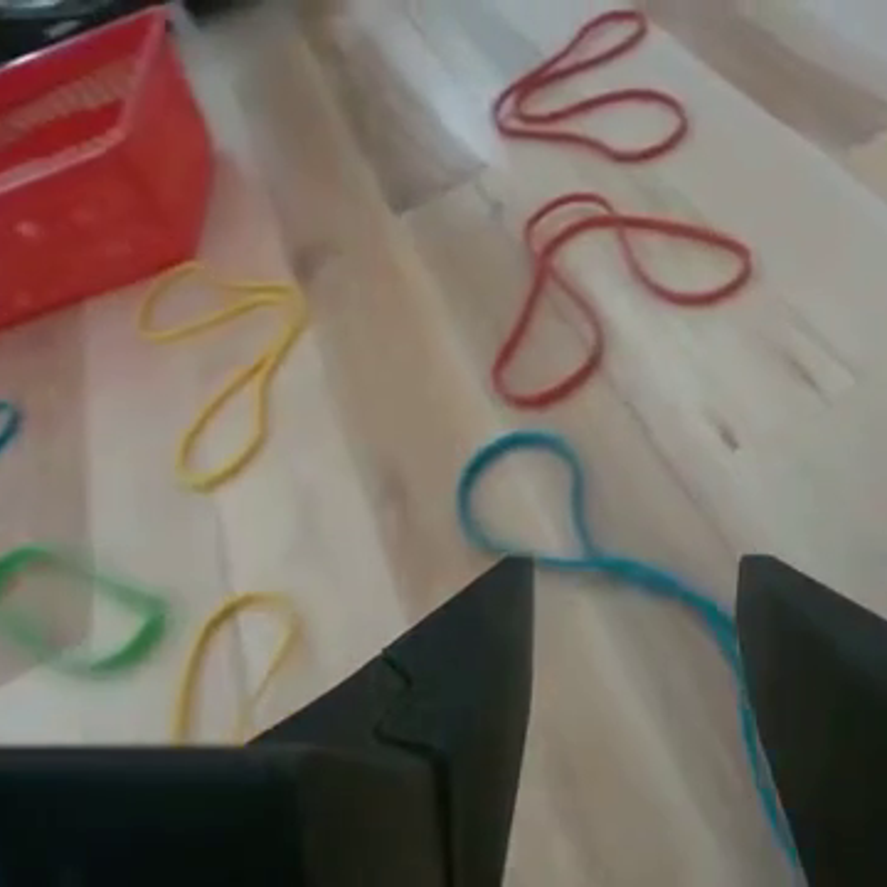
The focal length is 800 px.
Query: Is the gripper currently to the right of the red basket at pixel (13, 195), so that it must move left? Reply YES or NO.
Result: YES
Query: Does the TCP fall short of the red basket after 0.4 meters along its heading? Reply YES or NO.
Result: NO
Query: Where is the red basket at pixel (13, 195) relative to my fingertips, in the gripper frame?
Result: 0.207 meters to the left; 0.041 meters up; 0.199 meters forward
